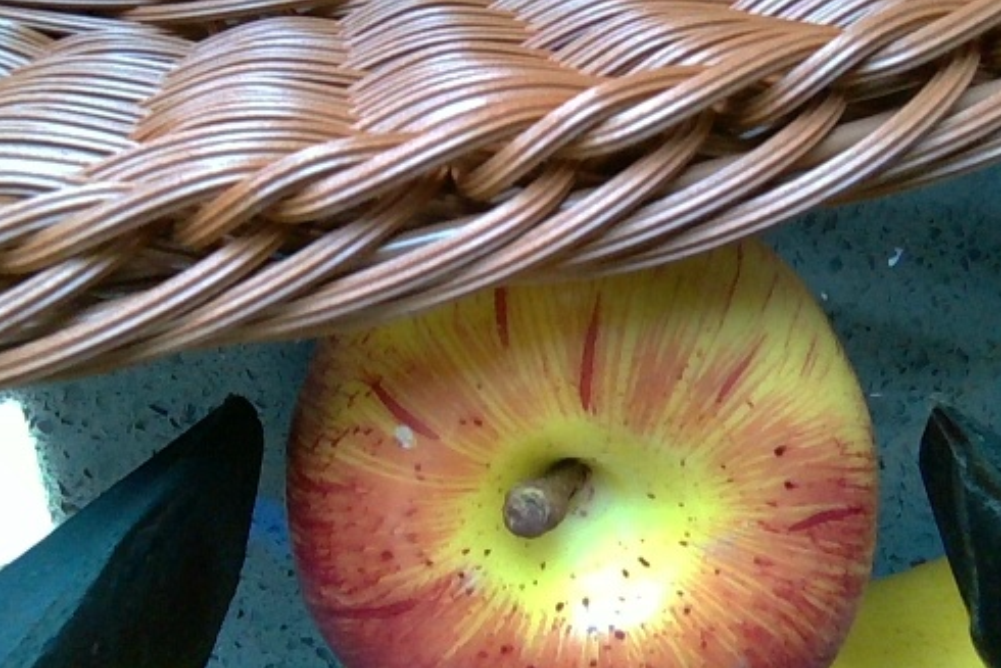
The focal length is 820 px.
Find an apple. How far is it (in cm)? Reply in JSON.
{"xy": [585, 501], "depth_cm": 9.7}
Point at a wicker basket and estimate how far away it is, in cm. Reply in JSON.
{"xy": [262, 45], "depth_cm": 10.9}
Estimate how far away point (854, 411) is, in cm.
9.2
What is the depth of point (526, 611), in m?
0.09
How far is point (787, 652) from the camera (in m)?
0.09
